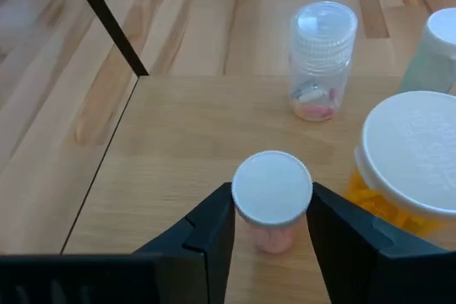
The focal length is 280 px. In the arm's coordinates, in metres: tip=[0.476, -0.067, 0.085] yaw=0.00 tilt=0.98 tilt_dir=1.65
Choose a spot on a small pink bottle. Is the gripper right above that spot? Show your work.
Small pink bottle: pixel (272, 201)
Going straight down, the gripper lands at: (277, 199)
Error right in the picture ≈ -0.002 m
Error up in the picture ≈ -0.009 m
Picture right, in the arm's axes = (cos(yaw), sin(yaw)) = (cos(0.00), sin(0.00)) = (1.000, 0.000)
Picture up, in the arm's axes = (-sin(yaw), cos(yaw)) = (0.000, 1.000)
Move = error right × picture right + error up × picture up = -0.002 × (1.000, 0.000) + (-0.009) × (0.000, 1.000) = (-0.002, -0.009) m
Goal = tip + move = (0.476, -0.067) + (-0.002, -0.009) = (0.474, -0.076) m
Length of the move = √((-0.002)² + (-0.009)²) = 0.009 m
Lined up (within 0.02 m)? 0.009 < 0.02, so yes
